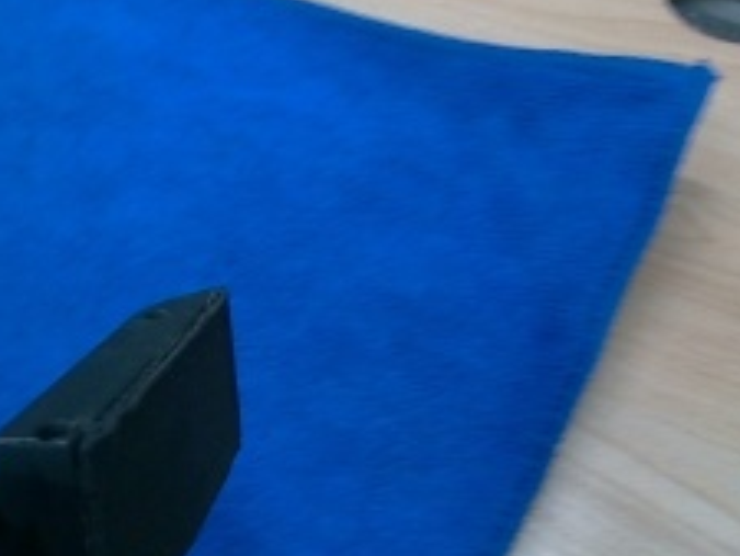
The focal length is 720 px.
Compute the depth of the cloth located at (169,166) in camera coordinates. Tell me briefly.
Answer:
It's 0.211 m away.
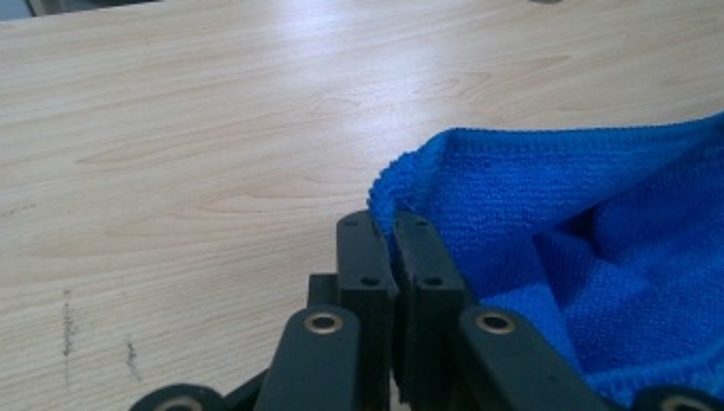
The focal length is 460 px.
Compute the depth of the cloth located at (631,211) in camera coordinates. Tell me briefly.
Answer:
It's 0.196 m away.
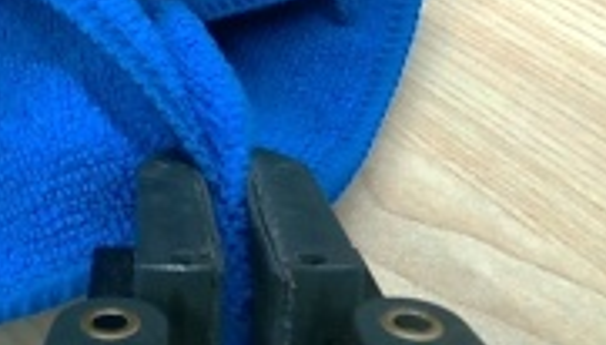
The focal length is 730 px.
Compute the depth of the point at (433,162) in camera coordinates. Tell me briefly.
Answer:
It's 0.159 m away.
